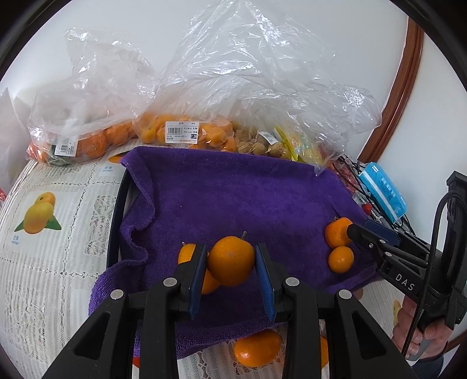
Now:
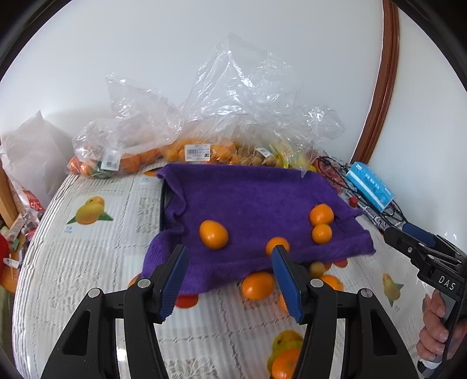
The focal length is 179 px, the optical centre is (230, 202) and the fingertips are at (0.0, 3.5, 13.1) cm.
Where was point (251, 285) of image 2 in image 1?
[249, 349]
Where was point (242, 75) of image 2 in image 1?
[261, 18]
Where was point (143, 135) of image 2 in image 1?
[104, 107]
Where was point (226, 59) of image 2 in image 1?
[236, 2]
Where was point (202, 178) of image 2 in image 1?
[183, 168]
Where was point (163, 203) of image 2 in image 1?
[121, 210]
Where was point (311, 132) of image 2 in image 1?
[346, 119]
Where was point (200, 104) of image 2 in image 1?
[187, 61]
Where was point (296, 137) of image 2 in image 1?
[318, 123]
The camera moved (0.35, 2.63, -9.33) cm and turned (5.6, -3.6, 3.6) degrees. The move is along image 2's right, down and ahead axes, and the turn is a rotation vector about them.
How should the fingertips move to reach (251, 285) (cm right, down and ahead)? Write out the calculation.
In image 1: (249, 349)
Lens distortion: too large to triangulate
Depth ≈ 17.3 cm
Right of the camera ≈ 2.3 cm
Down from the camera ≈ 8.7 cm
From the fingertips = (right, down, depth) - fingertips = (2.3, 8.7, 17.3) - (0.0, 3.5, 13.1) = (2.3, 5.2, 4.2) cm
Would closing now pinch that exact spot? no
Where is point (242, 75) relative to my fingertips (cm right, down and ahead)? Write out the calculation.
In image 1: (261, 18)
Lens distortion: too large to triangulate
Depth ≈ 19.3 cm
Right of the camera ≈ 1.6 cm
Down from the camera ≈ -16.8 cm
From the fingertips = (right, down, depth) - fingertips = (1.6, -16.8, 19.3) - (0.0, 3.5, 13.1) = (1.6, -20.3, 6.2) cm
Would closing now pinch that exact spot? no
